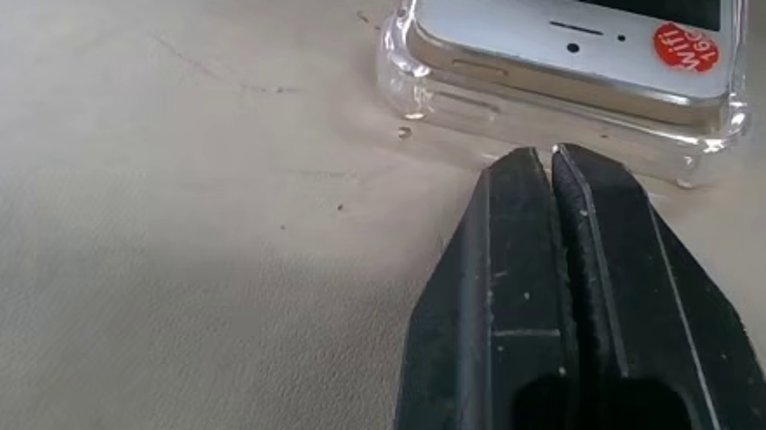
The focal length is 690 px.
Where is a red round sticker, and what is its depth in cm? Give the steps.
Position in the image: (681, 46)
Edge pixels: (655, 39), (717, 59)
Span in the image = √((717 − 655)² + (59 − 39)²) = 65 px
Actual span ≈ 1.0 cm
Distance = focal length × actual span ÷ span in the image = 690 × 1.0 ÷ 65 = 10.6 cm
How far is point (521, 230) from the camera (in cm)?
7.2
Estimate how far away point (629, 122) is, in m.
0.108
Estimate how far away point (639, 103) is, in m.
0.106
